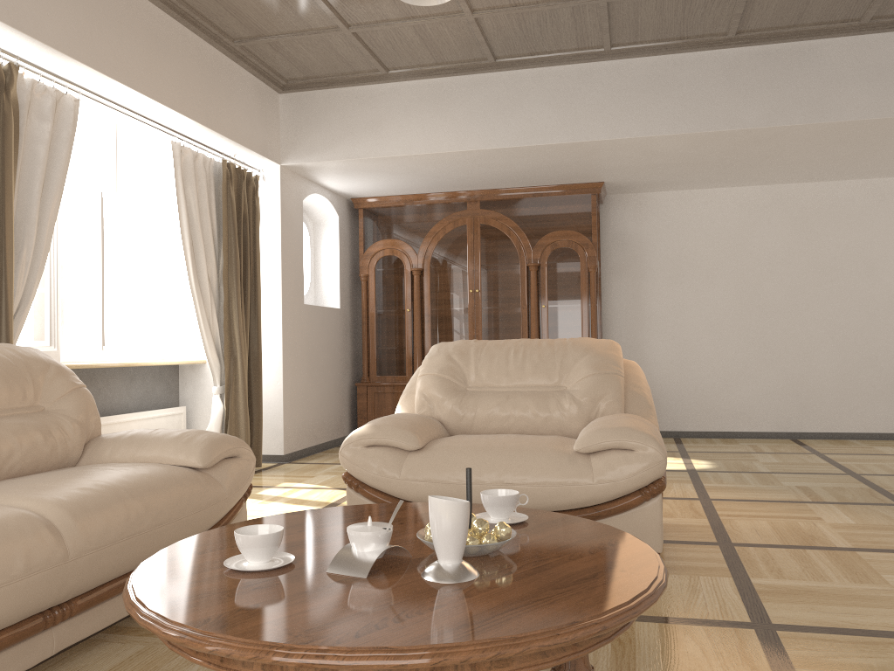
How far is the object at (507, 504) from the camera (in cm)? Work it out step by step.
Edges: (481, 499), (528, 499)
Real size ≈ 12.7 cm
Apparent size = 528 − 481 = 47 px
Focal length ≈ 770 px
Depth = focal length × real size ÷ apparent size = 770 × 12.7 ÷ 47 = 208.1 cm
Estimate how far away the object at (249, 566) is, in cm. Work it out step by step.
Edges: (223, 563), (294, 559)
Real size ≈ 15.3 cm
Apparent size = √((294 − 223)² + (563 − 559)²) = 71 px
Depth = focal length × real size ÷ apparent size = 770 × 15.3 ÷ 71 = 165.9 cm
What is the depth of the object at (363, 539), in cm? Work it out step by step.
Edges: (327, 572), (403, 501)
Real size ≈ 22.2 cm
Apparent size = √((403 − 327)² + (572 − 501)²) = 104 px
Depth = focal length × real size ÷ apparent size = 770 × 22.2 ÷ 104 = 164.4 cm
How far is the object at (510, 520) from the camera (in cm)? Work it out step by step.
Edges: (475, 517), (528, 517)
Real size ≈ 14.2 cm
Apparent size = 528 − 475 = 53 px
Depth = focal length × real size ÷ apparent size = 770 × 14.2 ÷ 53 = 206.3 cm
